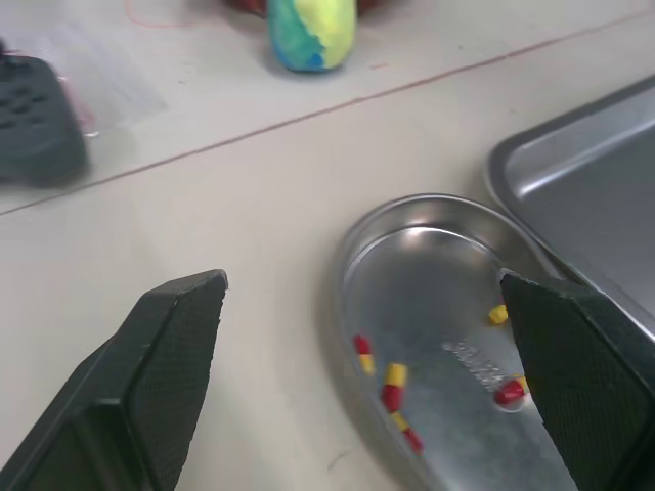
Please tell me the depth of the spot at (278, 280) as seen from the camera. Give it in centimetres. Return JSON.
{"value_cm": 20.0}
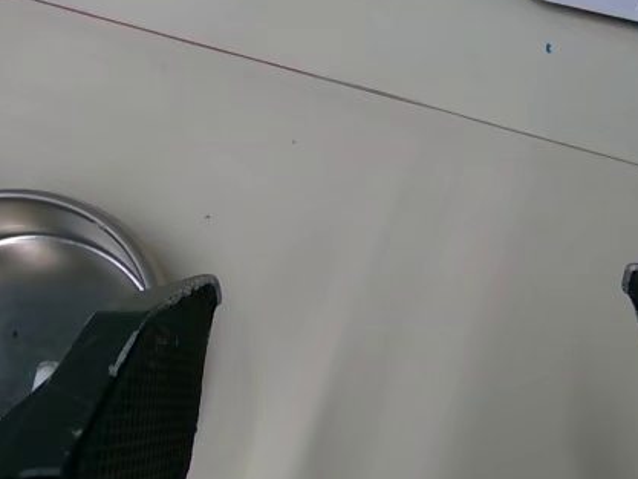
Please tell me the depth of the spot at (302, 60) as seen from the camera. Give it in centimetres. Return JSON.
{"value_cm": 26.7}
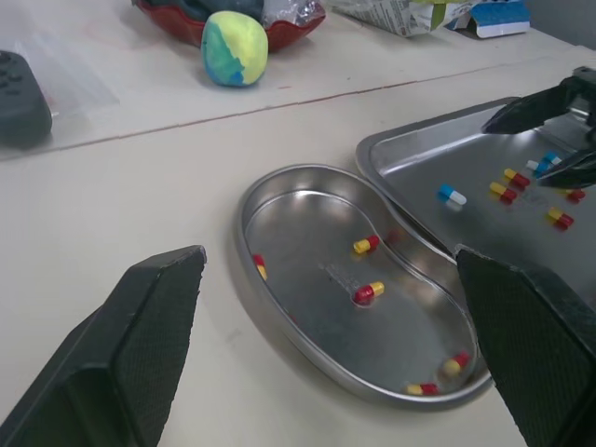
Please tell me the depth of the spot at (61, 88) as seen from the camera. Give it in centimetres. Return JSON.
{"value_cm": 32.6}
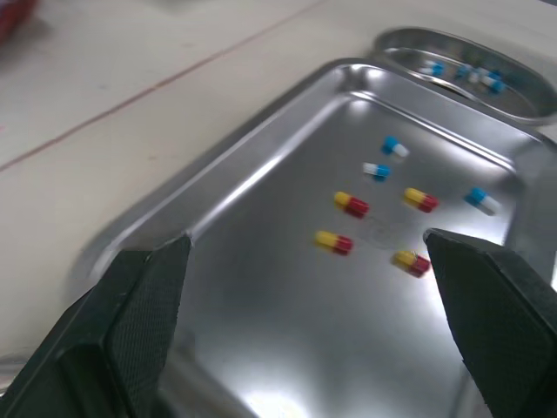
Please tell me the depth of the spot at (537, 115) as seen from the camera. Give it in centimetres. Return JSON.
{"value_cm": 31.4}
